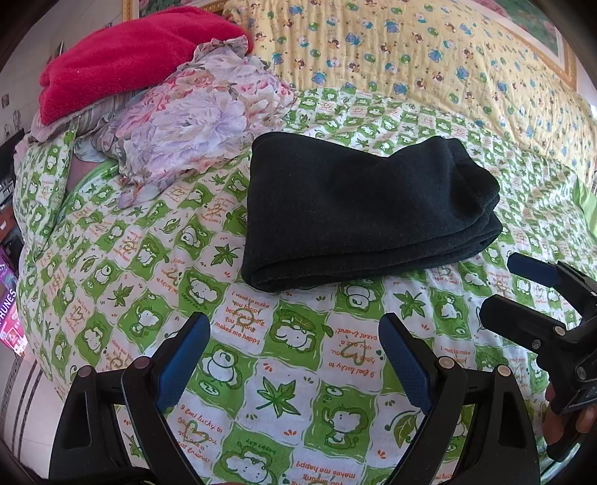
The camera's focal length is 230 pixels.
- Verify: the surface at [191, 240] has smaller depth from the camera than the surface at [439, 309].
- No
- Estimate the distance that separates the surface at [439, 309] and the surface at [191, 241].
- roughly 0.226 m
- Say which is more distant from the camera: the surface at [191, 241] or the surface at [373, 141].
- The surface at [373, 141], I'd say.
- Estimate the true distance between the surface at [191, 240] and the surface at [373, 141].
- It comes to 0.333 m.
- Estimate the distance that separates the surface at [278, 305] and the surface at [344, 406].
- I get 0.086 m.
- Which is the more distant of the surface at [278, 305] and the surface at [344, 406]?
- The surface at [278, 305] is the more distant one.
